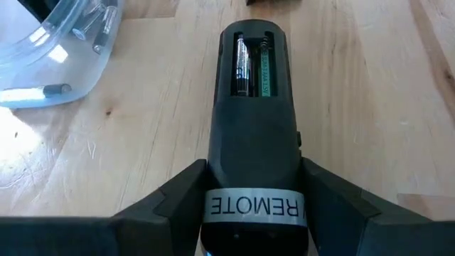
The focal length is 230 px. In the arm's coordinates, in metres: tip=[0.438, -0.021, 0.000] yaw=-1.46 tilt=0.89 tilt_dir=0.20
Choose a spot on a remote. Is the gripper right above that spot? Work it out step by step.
Remote: at (254, 114)
Going straight down, the gripper lands at: (250, 170)
Error right in the image: about 0.004 m
Error up in the image: about 0.020 m
Image right, in the arm's axes = (cos(yaw), sin(yaw)) = (cos(-1.46), sin(-1.46)) = (0.111, -0.994)
Image up, in the arm's axes = (-sin(yaw), cos(yaw)) = (0.994, 0.111)
Move = error right * image right + error up * image up = 0.004 * (0.111, -0.994) + 0.020 * (0.994, 0.111) = (0.020, -0.002) m
Goal = tip + move = (0.438, -0.021) + (0.020, -0.002) = (0.458, -0.023) m
Distance to move = sqrt(0.020^2 + (-0.002)^2) = 0.02010 m
Lined up (within 0.02 m)? 0.02010 >= 0.02, so no
